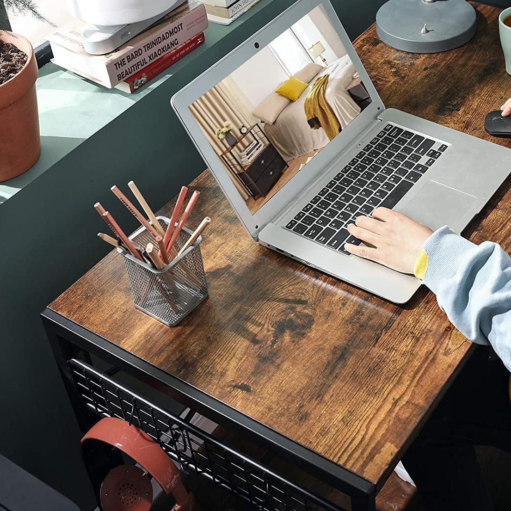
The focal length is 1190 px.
From one end to the other, the hardcover book at pixel (x=130, y=50) is roughly 0.23 m.
The silver laptop at pixel (x=327, y=146) has a width of 0.39 m.
The camera is separated from the silver laptop at pixel (x=327, y=146) by 1.74 m.
Measured in 3D, the distance from the lamp stand at pixel (x=426, y=9) to the laptop keyboard at pixel (x=366, y=185) is 0.46 m.
